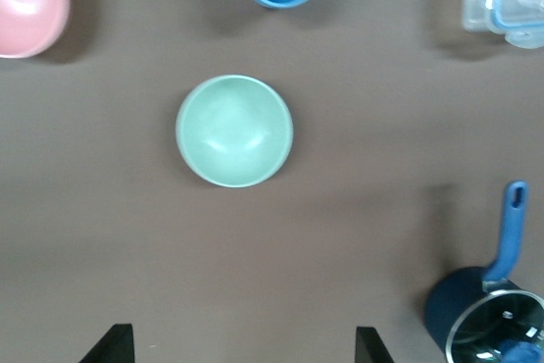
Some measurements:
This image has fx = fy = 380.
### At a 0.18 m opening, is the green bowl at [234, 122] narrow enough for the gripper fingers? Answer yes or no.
yes

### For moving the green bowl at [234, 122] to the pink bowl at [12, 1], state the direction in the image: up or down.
up

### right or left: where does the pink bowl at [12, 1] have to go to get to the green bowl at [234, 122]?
right

